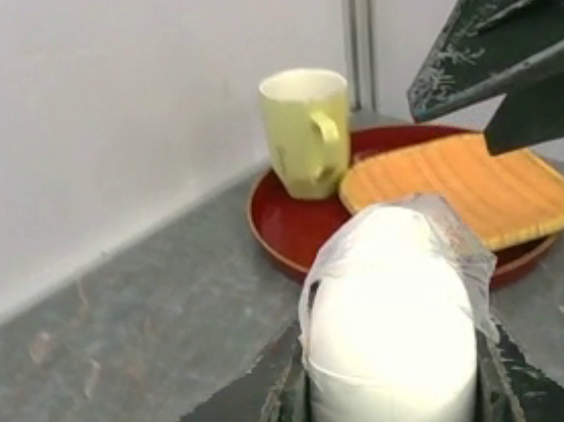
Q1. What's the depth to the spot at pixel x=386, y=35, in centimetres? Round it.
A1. 97 centimetres from the camera.

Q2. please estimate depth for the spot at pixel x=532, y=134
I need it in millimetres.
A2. That's 359 millimetres.

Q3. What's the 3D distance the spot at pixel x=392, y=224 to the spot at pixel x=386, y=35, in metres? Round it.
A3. Around 0.87 metres, point to point.

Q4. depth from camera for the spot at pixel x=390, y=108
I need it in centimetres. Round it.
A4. That's 101 centimetres.

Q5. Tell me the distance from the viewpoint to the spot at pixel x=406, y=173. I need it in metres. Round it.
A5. Close to 0.79 metres.

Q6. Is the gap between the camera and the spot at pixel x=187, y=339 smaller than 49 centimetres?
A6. No.

